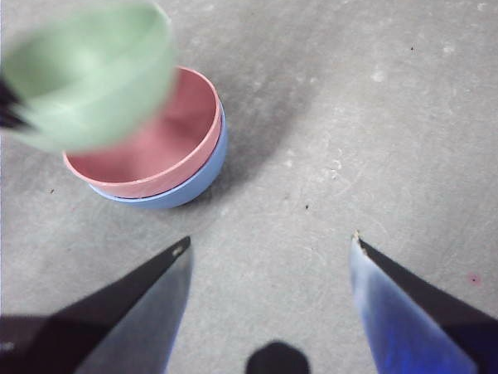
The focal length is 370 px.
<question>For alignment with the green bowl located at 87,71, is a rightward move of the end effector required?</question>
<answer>No</answer>
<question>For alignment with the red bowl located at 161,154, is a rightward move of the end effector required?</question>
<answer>No</answer>
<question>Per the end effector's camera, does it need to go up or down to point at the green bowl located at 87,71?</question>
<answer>Up</answer>
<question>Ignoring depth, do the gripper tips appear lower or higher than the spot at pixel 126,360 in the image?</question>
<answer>Higher</answer>
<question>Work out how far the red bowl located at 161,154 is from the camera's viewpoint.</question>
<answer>42.8 centimetres</answer>
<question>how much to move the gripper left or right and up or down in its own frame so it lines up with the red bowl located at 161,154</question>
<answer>12.6 centimetres to the left, 6.2 centimetres down</answer>
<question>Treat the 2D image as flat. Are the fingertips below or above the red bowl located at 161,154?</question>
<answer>Below</answer>
